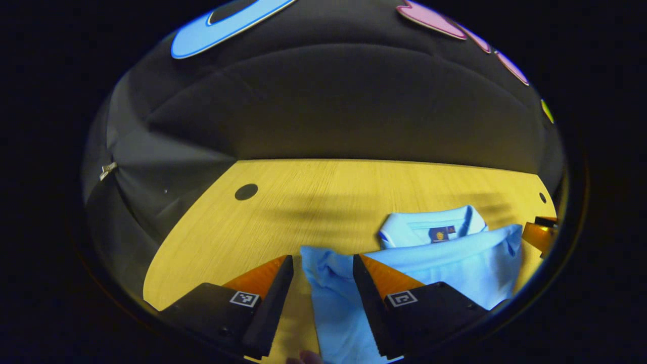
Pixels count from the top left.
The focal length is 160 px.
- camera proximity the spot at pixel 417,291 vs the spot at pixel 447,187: The spot at pixel 417,291.
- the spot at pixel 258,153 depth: 14 in.
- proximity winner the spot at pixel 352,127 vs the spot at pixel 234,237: The spot at pixel 234,237.
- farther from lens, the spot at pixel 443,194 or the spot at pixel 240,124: The spot at pixel 240,124.
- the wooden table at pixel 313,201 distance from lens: 10 in.
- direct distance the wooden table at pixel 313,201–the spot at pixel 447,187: 10 in.
